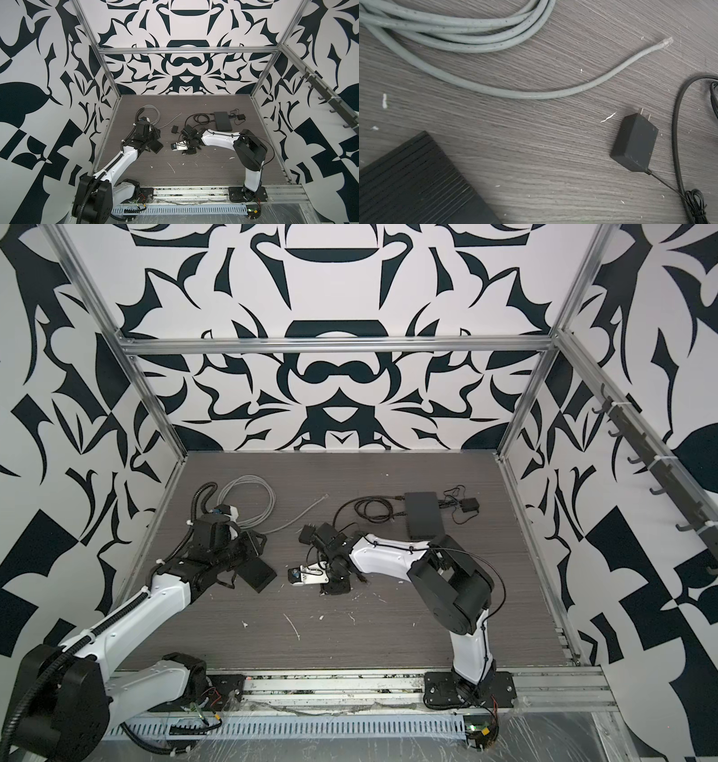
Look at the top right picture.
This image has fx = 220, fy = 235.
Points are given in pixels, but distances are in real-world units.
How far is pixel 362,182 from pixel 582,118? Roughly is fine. I get 16 centimetres.
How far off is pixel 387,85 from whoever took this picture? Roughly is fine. It's about 19 centimetres away.
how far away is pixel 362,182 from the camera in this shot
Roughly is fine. Close to 15 centimetres.
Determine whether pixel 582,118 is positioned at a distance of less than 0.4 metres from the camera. yep
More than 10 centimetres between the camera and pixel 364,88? yep
